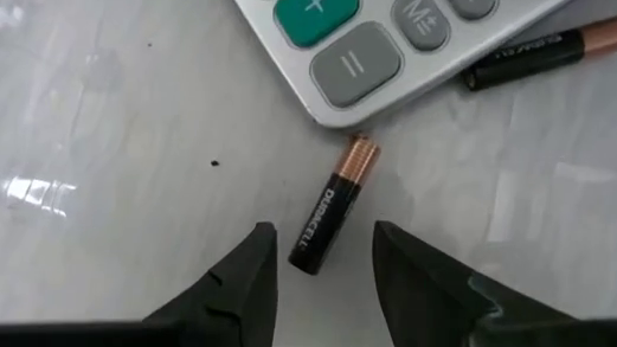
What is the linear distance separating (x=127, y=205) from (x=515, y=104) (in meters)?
0.130

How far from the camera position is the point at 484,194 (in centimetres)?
11.8

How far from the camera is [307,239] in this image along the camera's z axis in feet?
0.377

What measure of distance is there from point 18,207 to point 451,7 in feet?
0.517

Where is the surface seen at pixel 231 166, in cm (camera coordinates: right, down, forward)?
(-2.6, -0.2, 12.7)

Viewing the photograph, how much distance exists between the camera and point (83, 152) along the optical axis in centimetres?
13.4

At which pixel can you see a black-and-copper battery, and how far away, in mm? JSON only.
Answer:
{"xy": [329, 206], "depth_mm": 114}

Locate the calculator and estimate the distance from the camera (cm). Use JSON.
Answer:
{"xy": [389, 27], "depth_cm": 11.0}

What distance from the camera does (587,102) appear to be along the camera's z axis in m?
0.117

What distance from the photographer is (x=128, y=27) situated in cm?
13.8

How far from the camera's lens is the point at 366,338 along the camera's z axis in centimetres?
11.6

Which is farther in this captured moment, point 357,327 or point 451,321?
point 357,327

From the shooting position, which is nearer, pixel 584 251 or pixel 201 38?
pixel 584 251

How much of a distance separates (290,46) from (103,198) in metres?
0.082

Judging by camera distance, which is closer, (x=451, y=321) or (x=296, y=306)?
(x=451, y=321)

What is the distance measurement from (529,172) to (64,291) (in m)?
0.156

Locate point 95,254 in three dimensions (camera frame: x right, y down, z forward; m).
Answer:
(-0.073, 0.028, 0.129)

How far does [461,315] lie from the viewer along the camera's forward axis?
63 millimetres

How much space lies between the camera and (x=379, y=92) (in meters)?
0.110
